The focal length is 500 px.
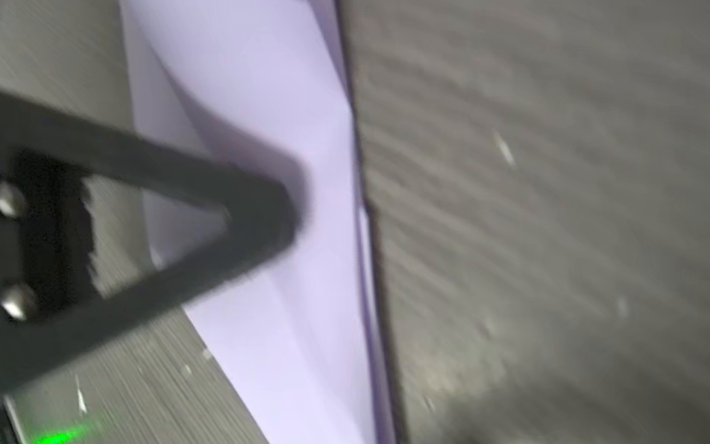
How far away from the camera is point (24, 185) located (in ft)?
0.329

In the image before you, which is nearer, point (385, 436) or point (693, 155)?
point (693, 155)

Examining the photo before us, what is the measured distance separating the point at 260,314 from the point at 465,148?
0.070m

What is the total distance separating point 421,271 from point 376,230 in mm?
13

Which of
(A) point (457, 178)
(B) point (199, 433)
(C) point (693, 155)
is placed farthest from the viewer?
(B) point (199, 433)

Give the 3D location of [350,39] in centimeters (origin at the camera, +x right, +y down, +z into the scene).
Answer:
(-0.3, -3.6, 11.4)

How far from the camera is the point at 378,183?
11.2cm

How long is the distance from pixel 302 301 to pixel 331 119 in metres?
0.042

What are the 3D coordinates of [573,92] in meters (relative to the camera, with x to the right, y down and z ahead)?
(0.033, -0.018, 0.089)

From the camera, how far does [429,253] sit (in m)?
0.106

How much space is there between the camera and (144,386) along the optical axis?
0.608ft

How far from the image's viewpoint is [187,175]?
11.0cm

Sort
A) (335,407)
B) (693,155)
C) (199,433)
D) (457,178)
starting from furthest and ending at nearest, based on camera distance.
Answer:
(199,433) → (335,407) → (457,178) → (693,155)

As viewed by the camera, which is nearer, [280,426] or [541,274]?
[541,274]

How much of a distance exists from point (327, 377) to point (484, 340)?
0.041 m

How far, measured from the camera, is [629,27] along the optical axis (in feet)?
0.278

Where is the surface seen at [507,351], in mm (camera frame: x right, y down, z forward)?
(26, 23, 97)

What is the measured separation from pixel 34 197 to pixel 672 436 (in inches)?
4.95

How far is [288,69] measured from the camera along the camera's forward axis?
0.121 metres

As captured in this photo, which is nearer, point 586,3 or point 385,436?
point 586,3

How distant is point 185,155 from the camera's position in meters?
0.110

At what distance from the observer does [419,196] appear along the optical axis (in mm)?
106

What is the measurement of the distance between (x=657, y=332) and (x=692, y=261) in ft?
0.035
